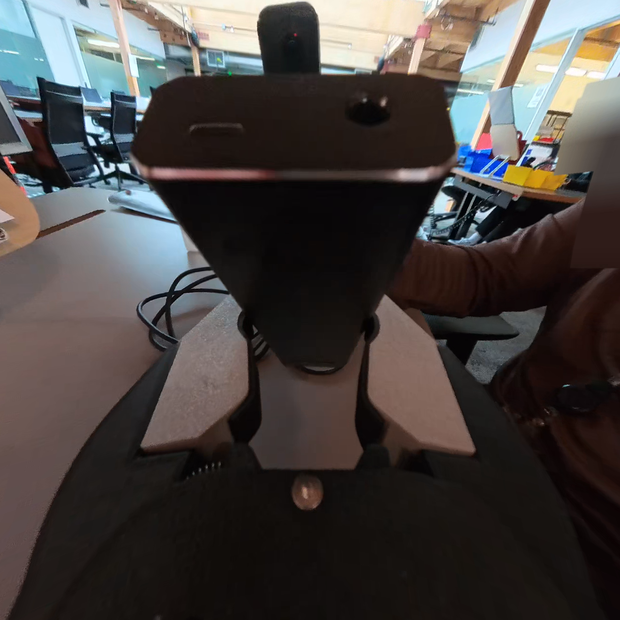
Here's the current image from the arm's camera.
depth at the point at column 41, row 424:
0.18 m.
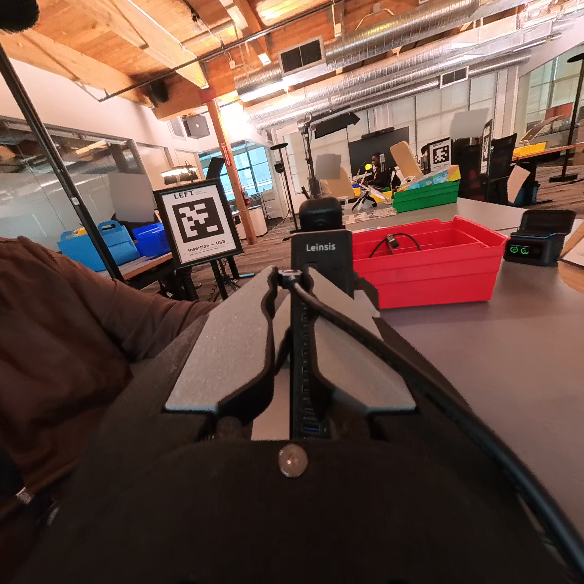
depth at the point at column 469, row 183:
2.40 m.
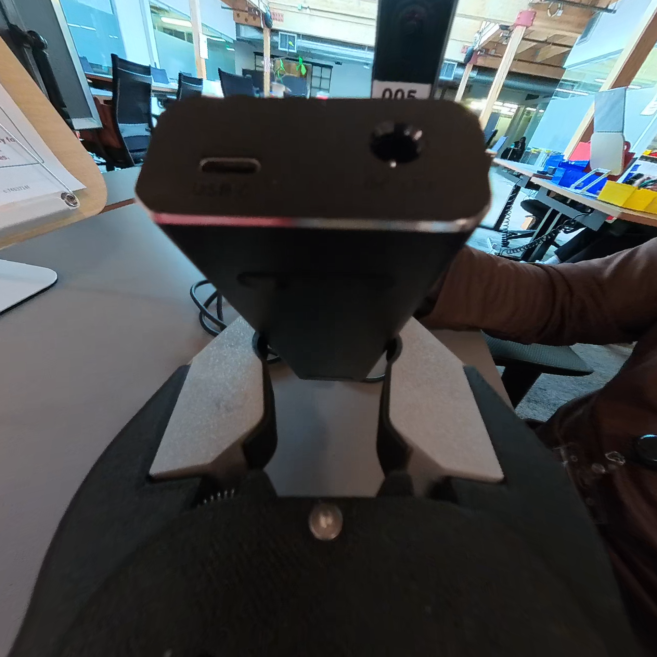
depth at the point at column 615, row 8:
4.10 m.
